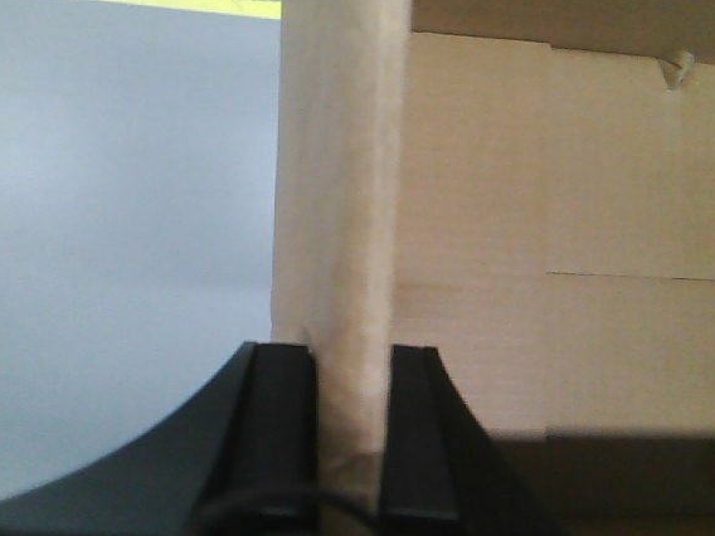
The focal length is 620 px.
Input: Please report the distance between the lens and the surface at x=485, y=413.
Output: ~0.34 meters
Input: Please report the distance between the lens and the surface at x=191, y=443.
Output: ~0.08 meters
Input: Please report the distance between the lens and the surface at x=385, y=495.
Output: ~0.07 meters
